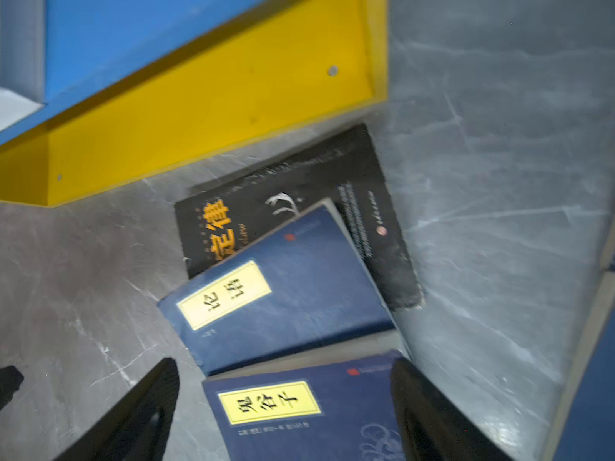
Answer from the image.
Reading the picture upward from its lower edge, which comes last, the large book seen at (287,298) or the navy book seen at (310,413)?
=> the large book
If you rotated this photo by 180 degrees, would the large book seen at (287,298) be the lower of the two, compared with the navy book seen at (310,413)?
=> yes
